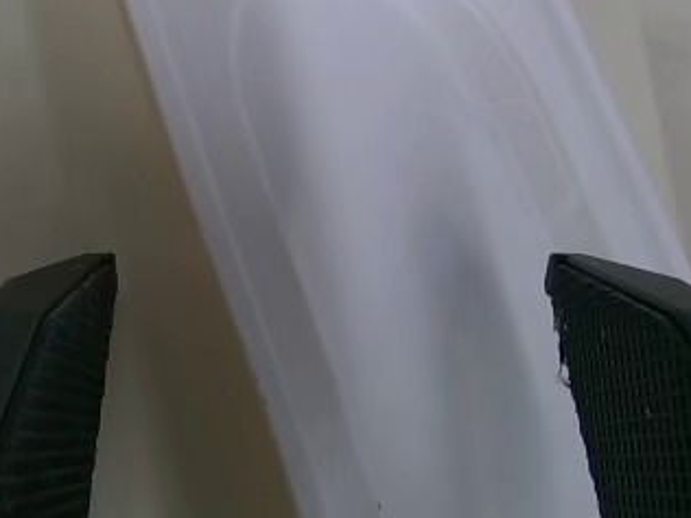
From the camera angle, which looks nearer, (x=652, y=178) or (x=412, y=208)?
(x=412, y=208)

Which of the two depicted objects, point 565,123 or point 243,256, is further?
point 565,123

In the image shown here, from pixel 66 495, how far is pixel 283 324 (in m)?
0.037

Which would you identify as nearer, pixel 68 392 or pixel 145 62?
pixel 68 392

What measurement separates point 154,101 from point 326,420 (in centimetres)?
4.7

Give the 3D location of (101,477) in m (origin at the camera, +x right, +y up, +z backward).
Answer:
(-0.026, -0.024, -0.092)

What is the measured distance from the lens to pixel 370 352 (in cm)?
11.5

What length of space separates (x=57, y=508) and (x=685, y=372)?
0.055 m

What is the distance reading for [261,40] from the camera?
0.416 ft

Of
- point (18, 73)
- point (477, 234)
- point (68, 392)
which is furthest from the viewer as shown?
point (477, 234)

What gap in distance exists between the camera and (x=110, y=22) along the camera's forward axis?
11.4 cm

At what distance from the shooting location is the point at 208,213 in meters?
0.110

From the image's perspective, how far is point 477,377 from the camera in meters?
0.123

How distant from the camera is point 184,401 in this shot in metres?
0.099

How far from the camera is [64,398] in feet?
0.265

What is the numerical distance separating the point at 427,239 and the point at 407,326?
0.016 m

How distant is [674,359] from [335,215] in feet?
0.183

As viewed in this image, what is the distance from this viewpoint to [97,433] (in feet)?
0.308

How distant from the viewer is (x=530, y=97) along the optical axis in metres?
0.157

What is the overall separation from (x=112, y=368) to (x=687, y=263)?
11.3cm

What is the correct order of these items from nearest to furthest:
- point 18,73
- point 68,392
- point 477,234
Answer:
point 68,392
point 18,73
point 477,234

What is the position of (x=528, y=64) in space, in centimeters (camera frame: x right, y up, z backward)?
(3.3, 3.6, -15.9)

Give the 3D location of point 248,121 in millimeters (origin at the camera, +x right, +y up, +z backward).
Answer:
(-14, 19, -119)
